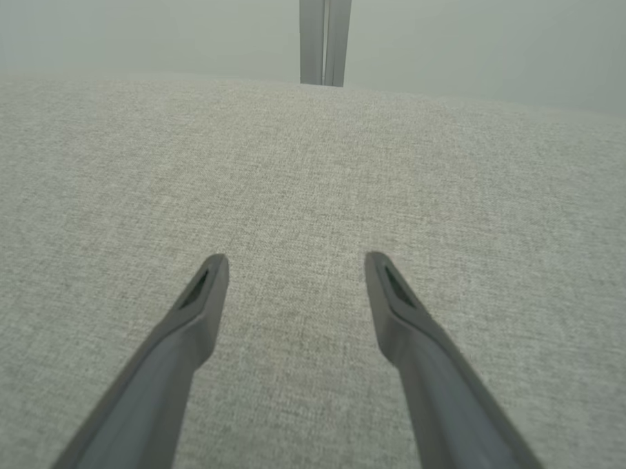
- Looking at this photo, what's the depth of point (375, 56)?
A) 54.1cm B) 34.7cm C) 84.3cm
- A
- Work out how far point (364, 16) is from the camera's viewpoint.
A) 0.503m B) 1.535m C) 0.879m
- A
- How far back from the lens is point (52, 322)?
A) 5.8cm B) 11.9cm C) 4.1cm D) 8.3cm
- B
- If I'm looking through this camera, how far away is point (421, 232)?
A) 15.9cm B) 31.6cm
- A
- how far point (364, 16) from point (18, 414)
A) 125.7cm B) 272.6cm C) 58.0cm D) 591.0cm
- C
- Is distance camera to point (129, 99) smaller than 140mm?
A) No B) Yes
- A
